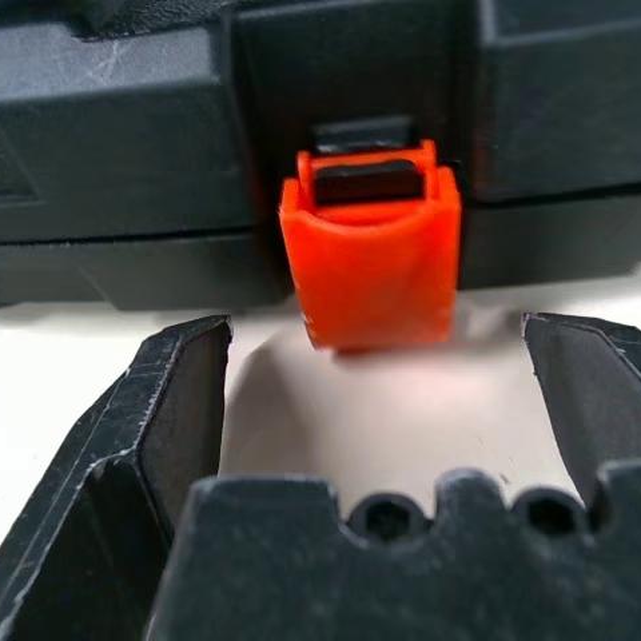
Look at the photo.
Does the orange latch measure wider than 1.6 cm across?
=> Yes.
